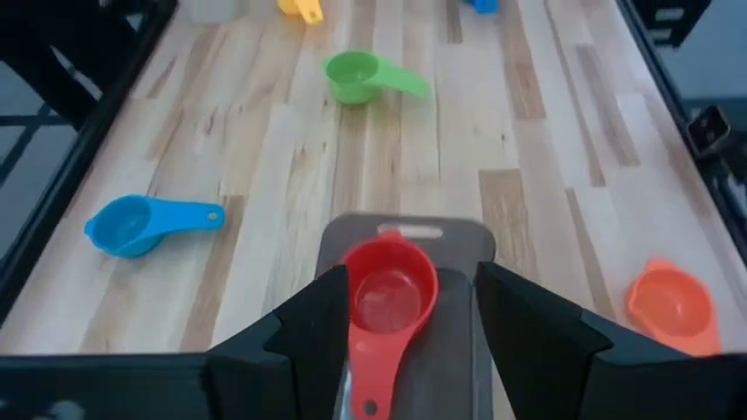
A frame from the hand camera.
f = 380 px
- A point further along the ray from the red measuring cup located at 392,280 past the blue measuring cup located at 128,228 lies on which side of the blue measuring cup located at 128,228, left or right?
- left
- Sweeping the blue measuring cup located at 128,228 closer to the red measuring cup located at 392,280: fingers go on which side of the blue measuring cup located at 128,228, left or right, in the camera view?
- left
